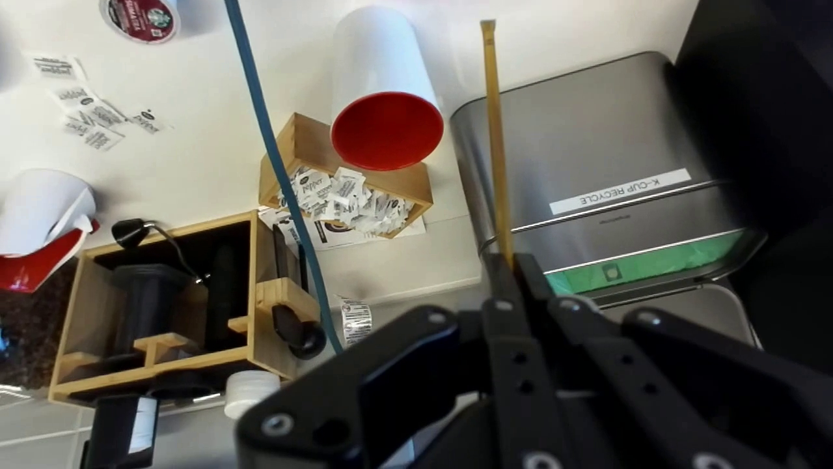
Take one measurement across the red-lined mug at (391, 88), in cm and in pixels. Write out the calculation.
Actual size ≈ 8.0 cm
Edge pixels: (332, 86), (434, 90)
Size in pixels = √((434 - 332)² + (90 - 86)²) = 102 px
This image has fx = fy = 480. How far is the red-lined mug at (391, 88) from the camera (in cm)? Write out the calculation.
Depth = focal length × actual size / size in pixels = 480 × 8.0 / 102 = 37.6 cm
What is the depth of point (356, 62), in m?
0.369
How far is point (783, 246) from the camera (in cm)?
40.4
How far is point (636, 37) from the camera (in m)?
0.470
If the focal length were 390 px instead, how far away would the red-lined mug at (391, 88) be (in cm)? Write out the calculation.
Depth = focal length × actual size / size in pixels = 390 × 8.0 / 102 = 30.6 cm
